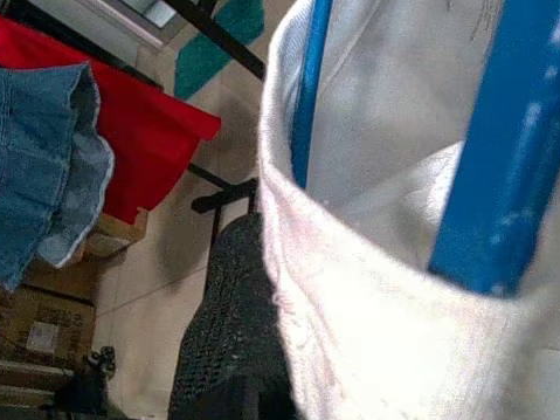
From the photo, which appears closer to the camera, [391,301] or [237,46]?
[391,301]

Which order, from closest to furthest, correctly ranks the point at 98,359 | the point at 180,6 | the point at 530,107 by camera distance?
1. the point at 530,107
2. the point at 180,6
3. the point at 98,359

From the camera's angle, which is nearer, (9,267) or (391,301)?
(391,301)

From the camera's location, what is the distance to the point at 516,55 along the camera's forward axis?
0.061 meters

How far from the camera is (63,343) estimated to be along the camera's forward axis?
1.510m

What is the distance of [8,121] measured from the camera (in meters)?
0.796

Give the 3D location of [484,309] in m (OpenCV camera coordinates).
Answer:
(0.026, 0.012, 0.061)

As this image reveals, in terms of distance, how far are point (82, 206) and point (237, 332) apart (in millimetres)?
919

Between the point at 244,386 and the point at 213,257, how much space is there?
2.7 centimetres

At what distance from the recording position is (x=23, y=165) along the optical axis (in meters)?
0.827

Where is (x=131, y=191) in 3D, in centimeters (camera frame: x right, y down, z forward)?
(-34.6, -4.4, 108.7)

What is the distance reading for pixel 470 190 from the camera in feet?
0.208

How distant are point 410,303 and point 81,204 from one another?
93.3 centimetres

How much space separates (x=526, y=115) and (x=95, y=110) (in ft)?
3.050

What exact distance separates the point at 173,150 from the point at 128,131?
4.28 inches

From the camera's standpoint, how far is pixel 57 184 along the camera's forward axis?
33.72 inches

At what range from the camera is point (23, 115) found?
0.798 meters

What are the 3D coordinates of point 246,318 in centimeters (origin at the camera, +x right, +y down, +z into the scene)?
(-0.5, 1.6, 7.0)

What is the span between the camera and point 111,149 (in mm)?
905

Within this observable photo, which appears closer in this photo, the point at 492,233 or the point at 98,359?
the point at 492,233

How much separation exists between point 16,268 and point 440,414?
0.985 m

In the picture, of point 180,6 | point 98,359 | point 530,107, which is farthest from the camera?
point 98,359

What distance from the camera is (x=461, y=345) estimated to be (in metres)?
0.063
